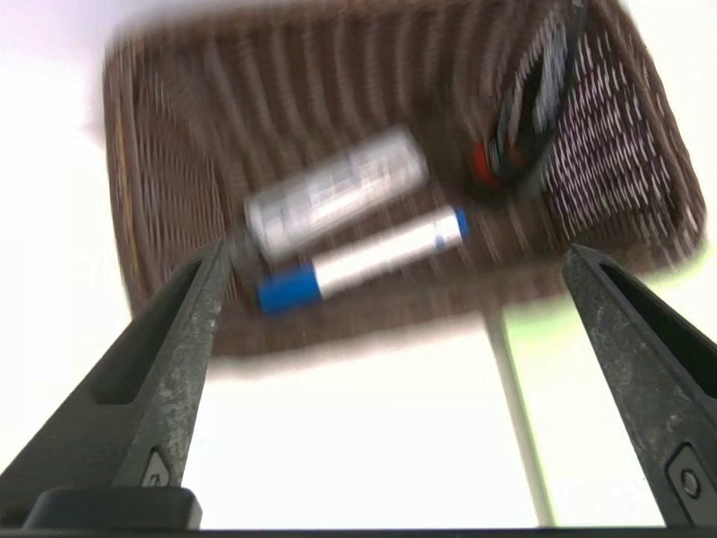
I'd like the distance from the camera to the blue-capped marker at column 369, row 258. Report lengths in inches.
13.2 in
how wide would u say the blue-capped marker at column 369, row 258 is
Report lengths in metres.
0.027 m
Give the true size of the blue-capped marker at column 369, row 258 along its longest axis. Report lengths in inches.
6.2 in
